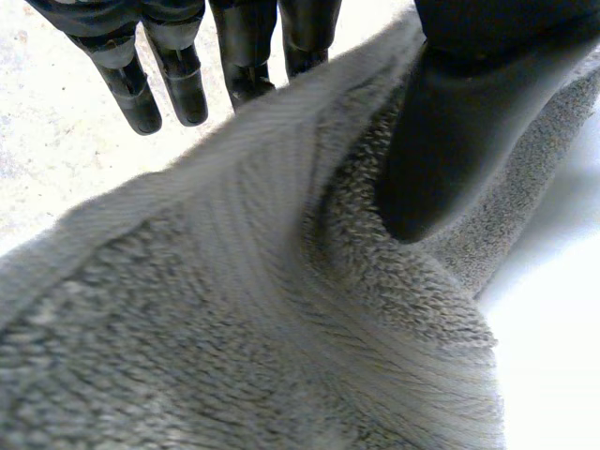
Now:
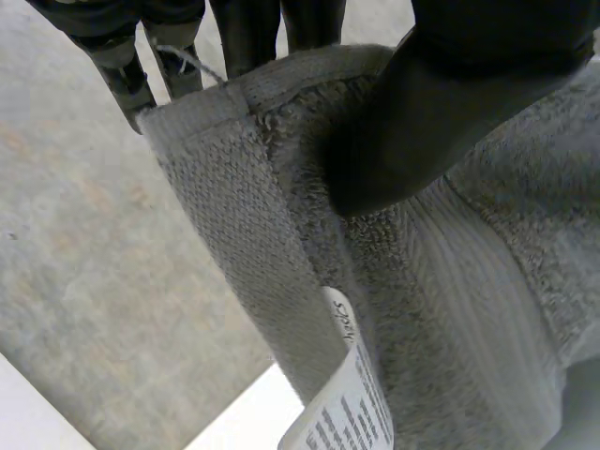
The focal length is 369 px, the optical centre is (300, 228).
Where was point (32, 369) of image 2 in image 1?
out of view
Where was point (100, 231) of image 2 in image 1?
out of view
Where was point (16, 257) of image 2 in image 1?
out of view
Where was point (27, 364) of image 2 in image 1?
out of view
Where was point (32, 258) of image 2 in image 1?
out of view
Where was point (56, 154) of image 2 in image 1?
out of view
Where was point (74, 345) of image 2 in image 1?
out of view
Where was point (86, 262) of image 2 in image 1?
out of view
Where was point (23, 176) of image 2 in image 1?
out of view
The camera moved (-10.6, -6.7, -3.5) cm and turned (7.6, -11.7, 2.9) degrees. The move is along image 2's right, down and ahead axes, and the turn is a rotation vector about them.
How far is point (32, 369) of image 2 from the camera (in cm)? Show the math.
Same point in image 1: out of view, so can't triangulate
Estimated depth ≈ 59.7 cm
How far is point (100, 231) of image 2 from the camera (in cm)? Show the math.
Same point in image 1: out of view, so can't triangulate
Estimated depth ≈ 64.1 cm
